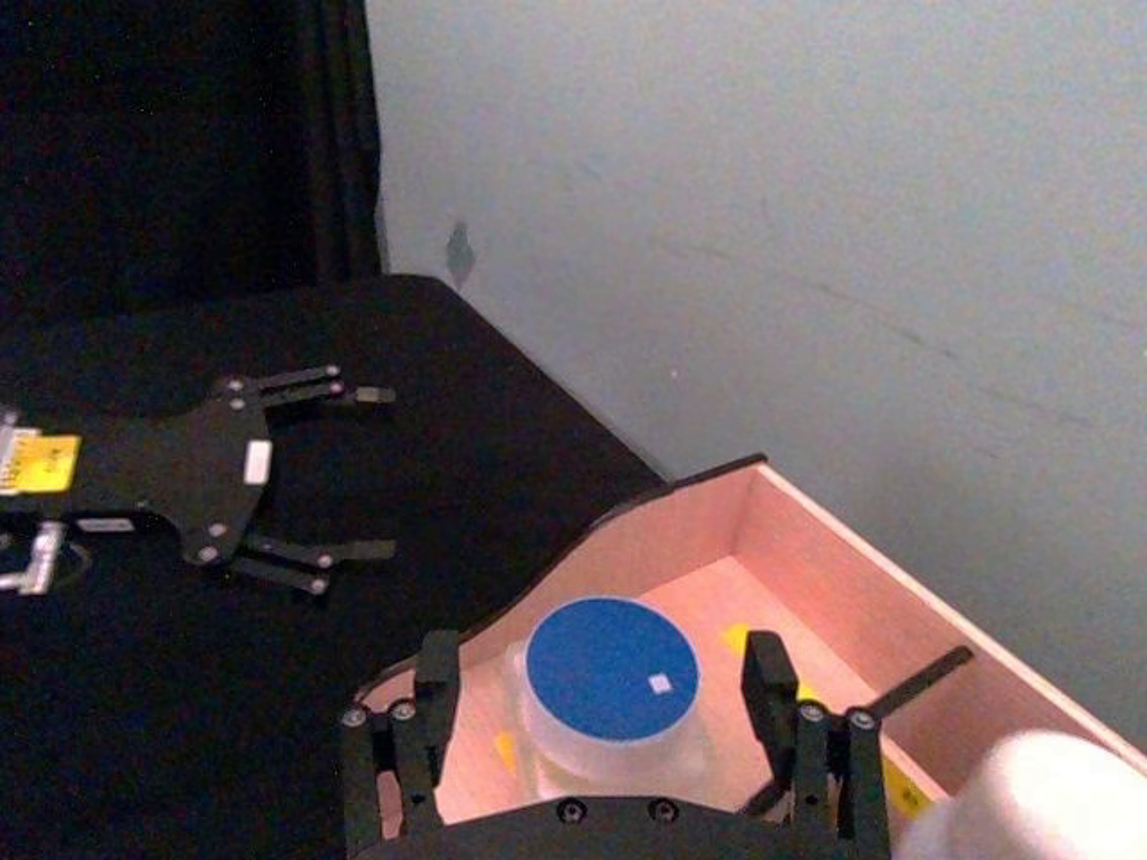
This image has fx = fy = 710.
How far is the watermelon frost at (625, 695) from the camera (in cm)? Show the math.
Actual size ≈ 5.1 cm
Opposite edges: (520, 694), (696, 696)
Size in pixels = √((696 - 520)² + (696 - 694)²) = 176 px
Depth = focal length × actual size / size in pixels = 710 × 5.1 / 176 = 20.6 cm
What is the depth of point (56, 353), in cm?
61.0
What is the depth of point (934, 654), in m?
0.247
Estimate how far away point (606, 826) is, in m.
0.102
